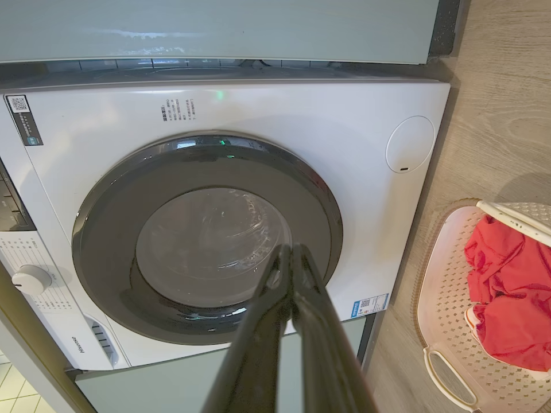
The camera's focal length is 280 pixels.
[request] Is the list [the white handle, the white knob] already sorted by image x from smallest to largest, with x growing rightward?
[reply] no
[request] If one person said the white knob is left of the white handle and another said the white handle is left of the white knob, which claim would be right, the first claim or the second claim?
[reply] the first claim
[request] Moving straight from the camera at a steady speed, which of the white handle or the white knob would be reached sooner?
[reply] the white handle
